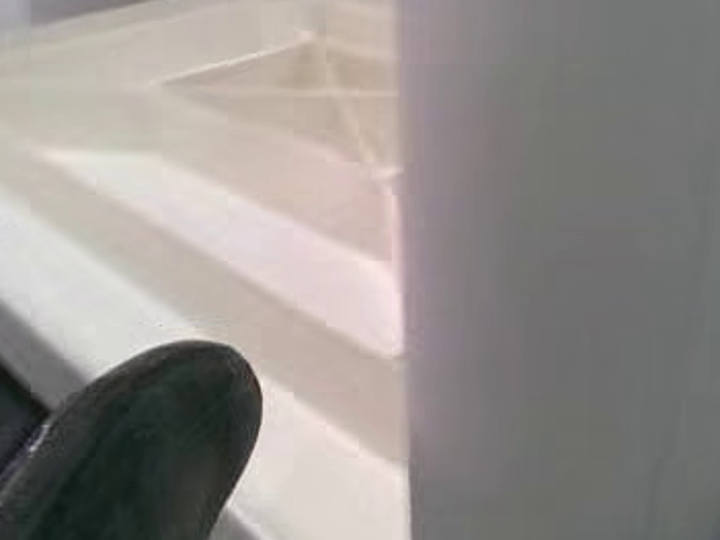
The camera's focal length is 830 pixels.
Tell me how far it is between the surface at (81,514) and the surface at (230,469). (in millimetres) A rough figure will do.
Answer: 27
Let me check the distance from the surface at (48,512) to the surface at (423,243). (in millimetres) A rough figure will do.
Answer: 35
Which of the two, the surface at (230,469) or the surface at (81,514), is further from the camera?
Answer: surface at (230,469)
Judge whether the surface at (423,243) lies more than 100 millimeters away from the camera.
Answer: no
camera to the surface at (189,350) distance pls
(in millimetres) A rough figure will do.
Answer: 92
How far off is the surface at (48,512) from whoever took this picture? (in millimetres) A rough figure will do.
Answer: 63
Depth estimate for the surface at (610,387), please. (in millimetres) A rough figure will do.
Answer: 60
